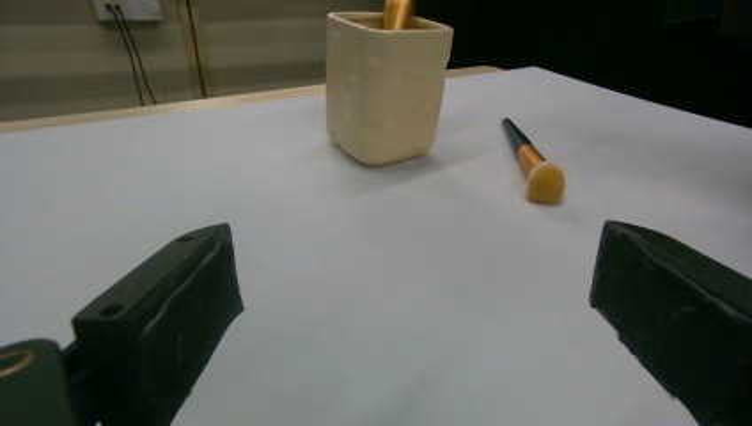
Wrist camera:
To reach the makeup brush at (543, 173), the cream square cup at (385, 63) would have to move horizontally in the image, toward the right.
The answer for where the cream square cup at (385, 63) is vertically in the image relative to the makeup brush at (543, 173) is up.
